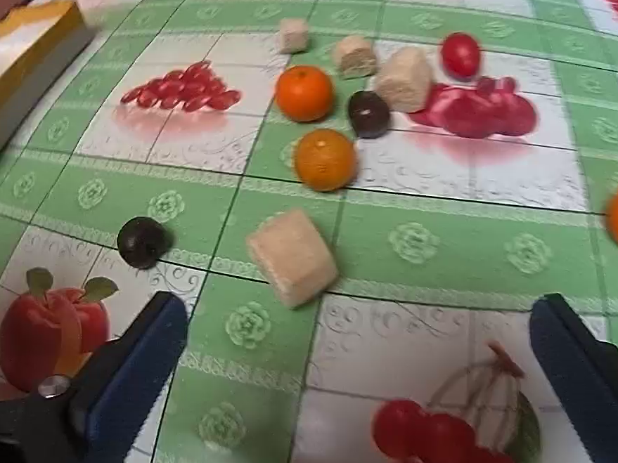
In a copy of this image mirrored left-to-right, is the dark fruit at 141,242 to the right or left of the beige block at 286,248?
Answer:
right
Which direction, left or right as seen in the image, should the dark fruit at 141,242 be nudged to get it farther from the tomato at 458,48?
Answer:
left
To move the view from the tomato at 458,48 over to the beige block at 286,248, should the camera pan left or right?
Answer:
left
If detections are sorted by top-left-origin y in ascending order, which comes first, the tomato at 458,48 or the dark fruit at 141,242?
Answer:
the tomato
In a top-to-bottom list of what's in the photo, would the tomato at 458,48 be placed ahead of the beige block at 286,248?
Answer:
yes
